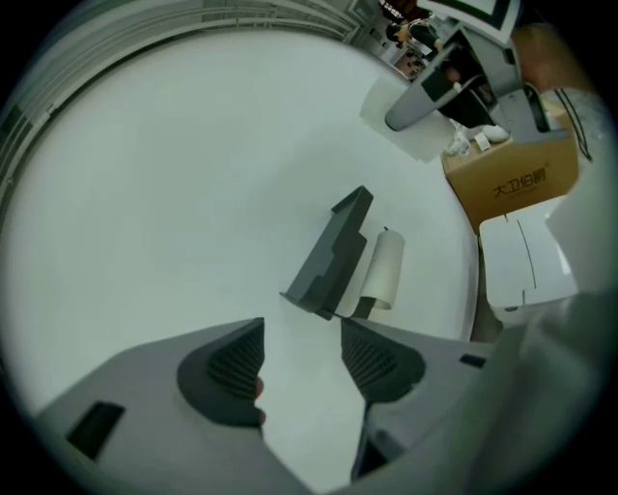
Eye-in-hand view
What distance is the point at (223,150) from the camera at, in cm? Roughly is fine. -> Seen from the camera, the point at (223,150) lies at a depth of 17 centimetres.
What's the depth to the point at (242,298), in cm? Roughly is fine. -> Looking through the camera, the point at (242,298) is about 18 centimetres away.
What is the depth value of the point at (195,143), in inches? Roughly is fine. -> Measured from the camera, the point at (195,143) is 6 inches away.
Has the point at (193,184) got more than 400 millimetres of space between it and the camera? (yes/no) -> no
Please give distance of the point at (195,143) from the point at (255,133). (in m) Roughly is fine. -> From the point at (195,143) to the point at (255,133) it is 0.09 metres.
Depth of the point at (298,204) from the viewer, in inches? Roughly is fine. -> From the lens, the point at (298,204) is about 8 inches away.
